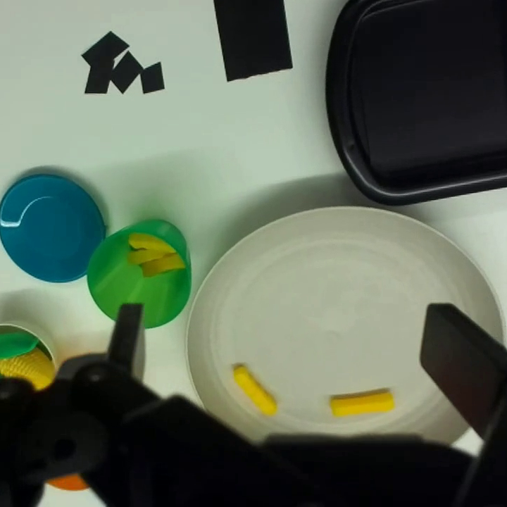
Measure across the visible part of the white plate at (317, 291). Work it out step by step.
Physical span ≈ 24.6 cm
Edge pixels: (189, 322), (502, 326)
Apparent span = √((502 - 189)² + (326 - 322)²) = 313 px
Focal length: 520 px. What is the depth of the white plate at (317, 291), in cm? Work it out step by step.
Depth = focal length · physical span / apparent span = 520 · 24.6 / 313 = 40.9 cm
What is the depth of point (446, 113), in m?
0.379
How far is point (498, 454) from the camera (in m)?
0.082
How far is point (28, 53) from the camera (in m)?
0.413
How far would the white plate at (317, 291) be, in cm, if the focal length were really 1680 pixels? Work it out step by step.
Depth = focal length · physical span / apparent span = 1680 · 24.6 / 313 = 132.0 cm
